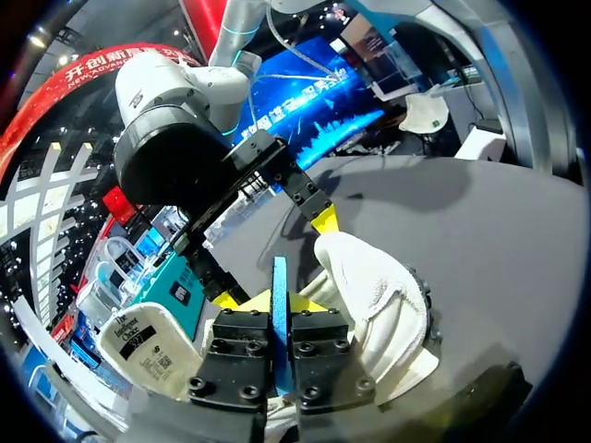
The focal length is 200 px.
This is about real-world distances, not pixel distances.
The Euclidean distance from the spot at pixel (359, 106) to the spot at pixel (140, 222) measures 6.7 m.
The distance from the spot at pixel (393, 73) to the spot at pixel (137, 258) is 8.2 m.
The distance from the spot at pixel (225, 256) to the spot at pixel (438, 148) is 2.1 m.
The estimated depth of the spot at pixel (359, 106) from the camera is 2.0 m.
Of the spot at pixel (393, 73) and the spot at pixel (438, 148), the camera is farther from the spot at pixel (393, 73).
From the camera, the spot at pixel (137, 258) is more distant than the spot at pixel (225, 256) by 3.9 m.
